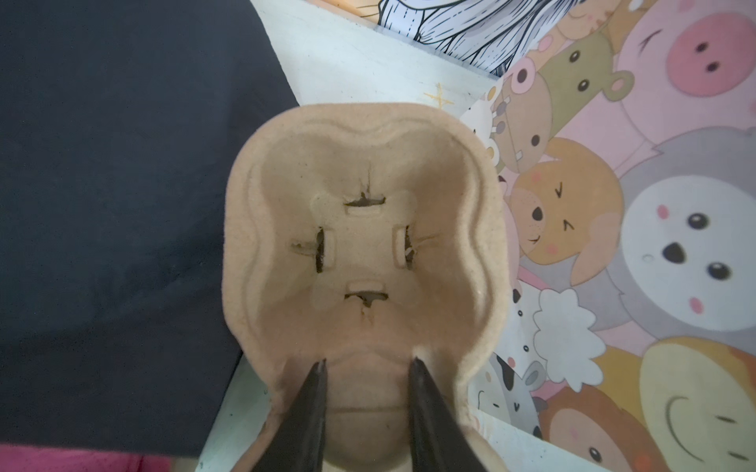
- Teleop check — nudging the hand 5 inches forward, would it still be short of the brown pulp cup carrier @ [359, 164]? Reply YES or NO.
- NO
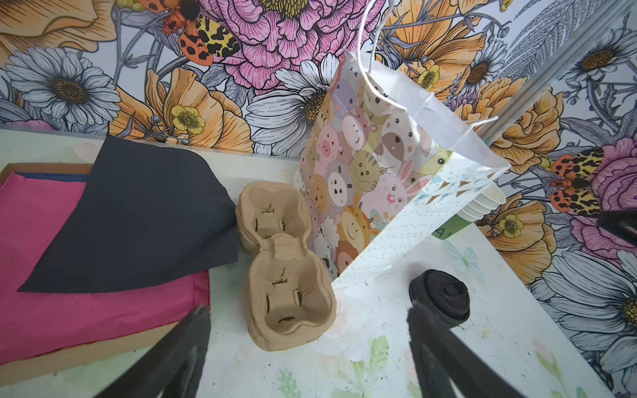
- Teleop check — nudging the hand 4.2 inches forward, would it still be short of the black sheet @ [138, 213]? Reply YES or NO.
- YES
